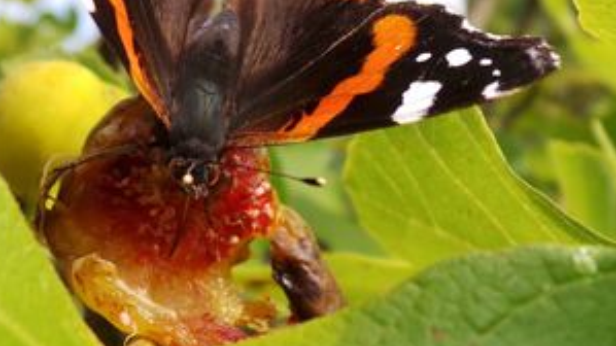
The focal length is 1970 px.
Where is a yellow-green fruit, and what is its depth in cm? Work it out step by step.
Position in the image: (44, 120)
Endpoints: (1, 171), (85, 68)
Apparent span = √((85 − 1)² + (171 − 68)²) = 133 px
Actual span ≈ 1.6 cm
Distance = focal length × actual span ÷ apparent span = 1970 × 1.6 ÷ 133 = 23.7 cm
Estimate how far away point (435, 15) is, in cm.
22.2
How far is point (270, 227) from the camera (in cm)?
20.0
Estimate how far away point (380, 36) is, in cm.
22.4
